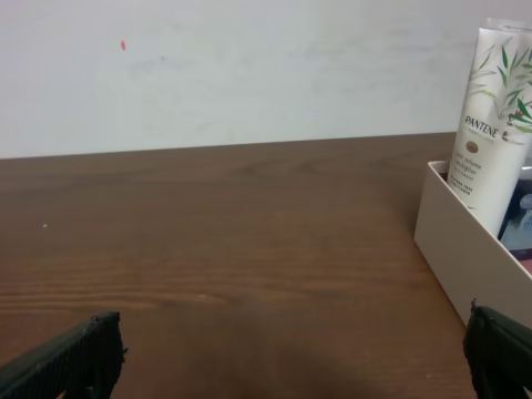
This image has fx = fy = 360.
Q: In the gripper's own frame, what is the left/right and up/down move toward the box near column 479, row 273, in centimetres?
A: Right by 13.9 cm, then down by 8.7 cm
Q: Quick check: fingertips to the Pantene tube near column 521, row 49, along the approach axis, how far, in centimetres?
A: ~18.0 cm
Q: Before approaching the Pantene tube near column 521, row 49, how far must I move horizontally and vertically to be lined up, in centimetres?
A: Right by 15.3 cm, then up by 5.8 cm
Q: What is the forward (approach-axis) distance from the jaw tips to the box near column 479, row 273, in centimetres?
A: ~13.6 cm
